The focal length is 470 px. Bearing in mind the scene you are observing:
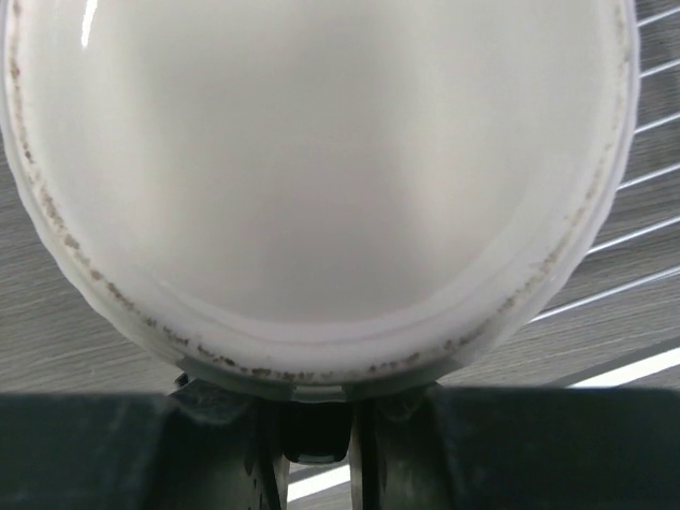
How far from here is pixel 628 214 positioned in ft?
0.894

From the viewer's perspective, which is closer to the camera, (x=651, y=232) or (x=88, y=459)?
(x=88, y=459)

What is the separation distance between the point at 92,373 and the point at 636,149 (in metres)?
0.344

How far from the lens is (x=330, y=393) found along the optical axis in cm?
7.2

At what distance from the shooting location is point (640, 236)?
0.273 m

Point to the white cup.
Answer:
(307,179)

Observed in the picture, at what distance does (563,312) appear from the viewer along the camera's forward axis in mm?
274

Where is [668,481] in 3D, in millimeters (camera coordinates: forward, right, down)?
(31, 22, 15)

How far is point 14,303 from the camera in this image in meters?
0.267

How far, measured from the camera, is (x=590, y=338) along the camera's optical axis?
0.275 m

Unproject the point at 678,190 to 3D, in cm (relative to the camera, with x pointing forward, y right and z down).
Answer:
(27.2, 19.6, -3.7)

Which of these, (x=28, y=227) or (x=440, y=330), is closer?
(x=440, y=330)

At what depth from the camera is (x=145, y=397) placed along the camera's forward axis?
0.033 m

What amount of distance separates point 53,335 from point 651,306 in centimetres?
35.4

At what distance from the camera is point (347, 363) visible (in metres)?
0.071

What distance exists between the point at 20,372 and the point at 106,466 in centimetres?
30.2

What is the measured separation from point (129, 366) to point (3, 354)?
7.6 cm

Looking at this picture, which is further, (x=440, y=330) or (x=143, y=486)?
(x=440, y=330)
